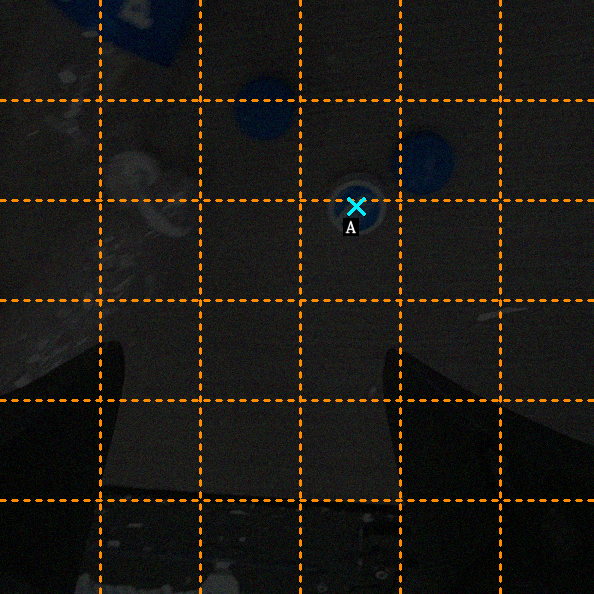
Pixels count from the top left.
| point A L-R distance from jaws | 5 centimeters right |
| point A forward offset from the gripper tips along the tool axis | 13 centimeters |
